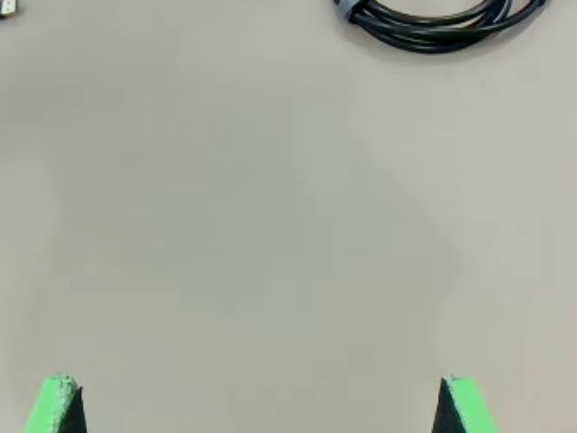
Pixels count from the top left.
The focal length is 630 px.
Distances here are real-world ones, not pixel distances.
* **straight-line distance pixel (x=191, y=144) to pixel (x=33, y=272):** 11.9 cm.
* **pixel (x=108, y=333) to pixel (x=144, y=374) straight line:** 3.1 cm.
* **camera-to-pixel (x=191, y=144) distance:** 37.2 cm.
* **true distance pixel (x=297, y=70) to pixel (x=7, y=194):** 19.7 cm.
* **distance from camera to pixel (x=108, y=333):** 32.3 cm.
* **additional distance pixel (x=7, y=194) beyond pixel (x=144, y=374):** 5.5 cm.
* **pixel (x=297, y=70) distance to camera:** 39.2 cm.
